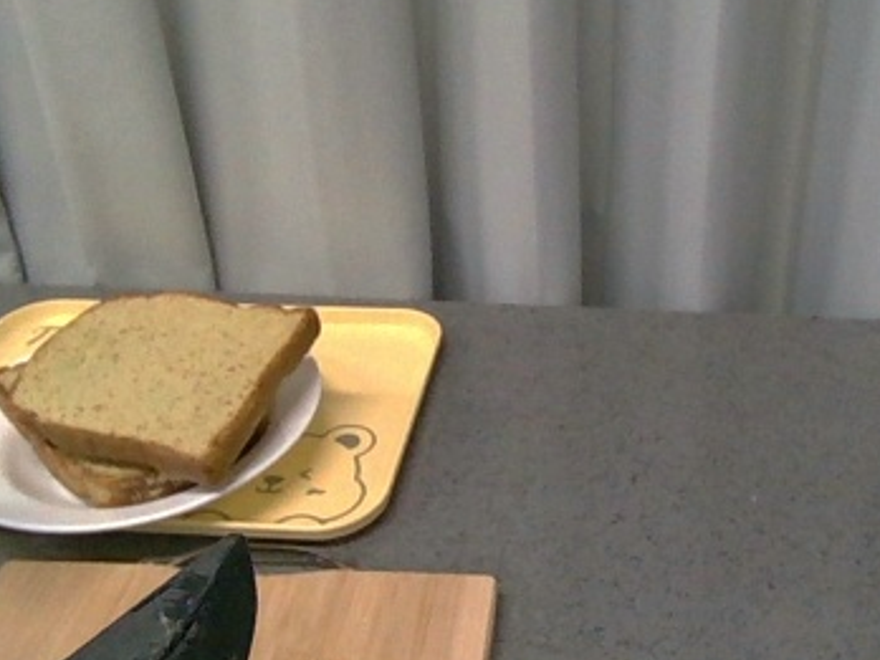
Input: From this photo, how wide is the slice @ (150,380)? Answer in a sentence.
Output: My estimate is 13.4 cm.
